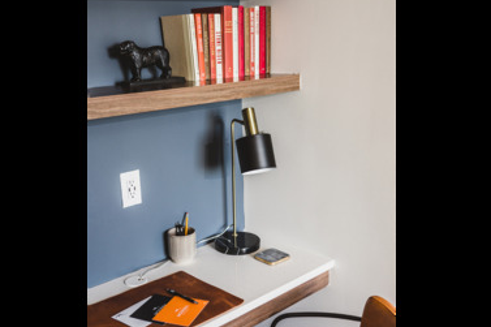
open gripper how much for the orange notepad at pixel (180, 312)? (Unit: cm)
I'd say 8.1 centimeters.

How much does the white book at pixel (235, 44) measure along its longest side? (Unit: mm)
It's about 224 millimeters long.

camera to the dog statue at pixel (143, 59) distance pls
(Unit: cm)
Looks like 168.6 centimeters.

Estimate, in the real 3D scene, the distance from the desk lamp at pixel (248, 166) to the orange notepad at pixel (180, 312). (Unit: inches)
approx 19.3 inches

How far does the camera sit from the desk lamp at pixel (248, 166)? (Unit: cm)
Somewhere near 185.5 centimeters.

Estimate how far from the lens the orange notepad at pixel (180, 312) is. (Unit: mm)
Roughly 1645 millimeters.

